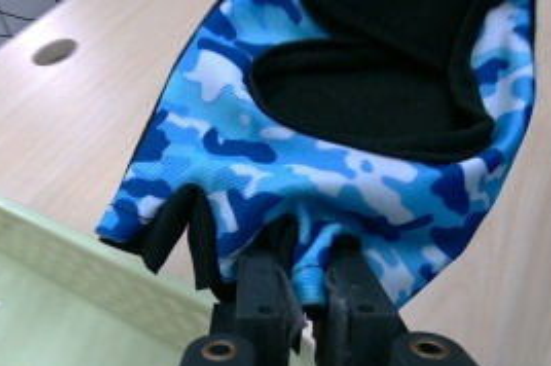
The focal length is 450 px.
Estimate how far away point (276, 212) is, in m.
0.092
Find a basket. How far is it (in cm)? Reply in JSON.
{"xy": [3, 325], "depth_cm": 27.2}
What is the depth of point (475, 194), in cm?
9.0
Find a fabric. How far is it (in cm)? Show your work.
Pixel: (235, 173)
Endpoints: (136, 153), (515, 153)
Apparent span = 515 - 136 = 379 px
Real span ≈ 7.7 cm
Distance = focal length · real span / apparent span = 450 · 7.7 / 379 = 9.1 cm
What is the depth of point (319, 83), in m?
0.101
